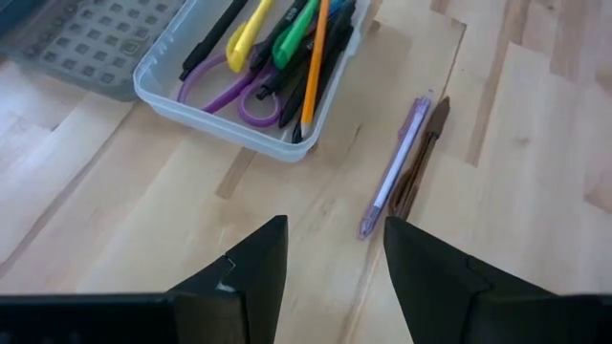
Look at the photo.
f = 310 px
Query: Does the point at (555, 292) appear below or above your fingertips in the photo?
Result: below
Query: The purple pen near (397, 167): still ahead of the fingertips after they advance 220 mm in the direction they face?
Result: no
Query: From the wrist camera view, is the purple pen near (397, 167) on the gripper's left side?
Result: no
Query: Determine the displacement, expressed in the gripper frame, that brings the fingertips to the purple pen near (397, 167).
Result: right 63 mm, down 26 mm, forward 149 mm
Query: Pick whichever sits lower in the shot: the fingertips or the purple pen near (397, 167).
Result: the fingertips
